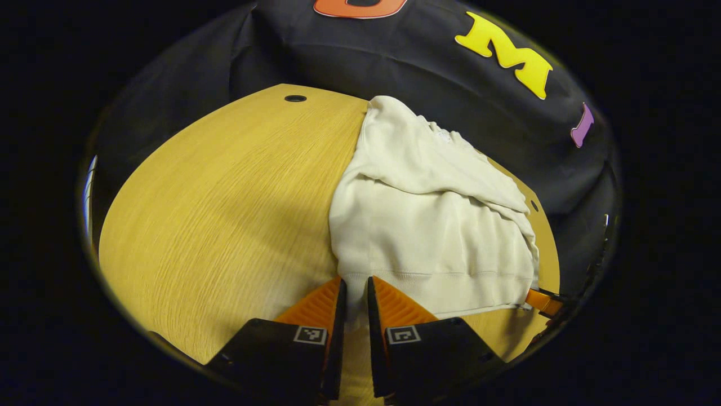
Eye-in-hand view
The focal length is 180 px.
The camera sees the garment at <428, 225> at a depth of one hundred eighty-seven millimetres.
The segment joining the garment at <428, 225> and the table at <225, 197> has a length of two hundred twenty-five millimetres.
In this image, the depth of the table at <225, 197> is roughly one hundred fifty-four millimetres.
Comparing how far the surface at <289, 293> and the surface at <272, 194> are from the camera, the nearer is the surface at <289, 293>.
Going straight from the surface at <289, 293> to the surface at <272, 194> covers one hundred thirteen millimetres.
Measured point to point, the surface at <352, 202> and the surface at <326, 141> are one hundred thirty-four millimetres apart.
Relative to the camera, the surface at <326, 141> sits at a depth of two hundred fifty-four millimetres.
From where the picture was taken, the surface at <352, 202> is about one hundred eighty-five millimetres away.
